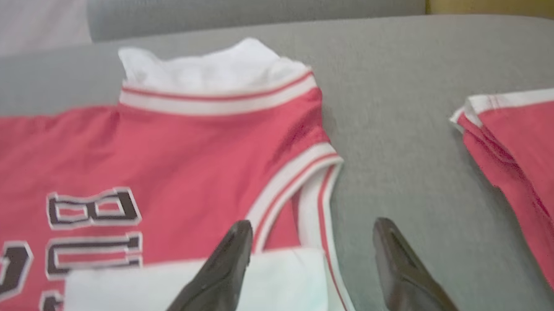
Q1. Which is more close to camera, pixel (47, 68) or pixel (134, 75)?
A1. Pixel (134, 75).

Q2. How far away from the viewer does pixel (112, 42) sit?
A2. Around 14.4 inches.

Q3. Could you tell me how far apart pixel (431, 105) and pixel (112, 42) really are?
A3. Around 13.2 inches.

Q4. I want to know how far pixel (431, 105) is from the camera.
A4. Around 9.7 inches.

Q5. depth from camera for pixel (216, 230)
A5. Around 7.7 inches.

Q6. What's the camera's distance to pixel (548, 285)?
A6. Around 6.1 inches.

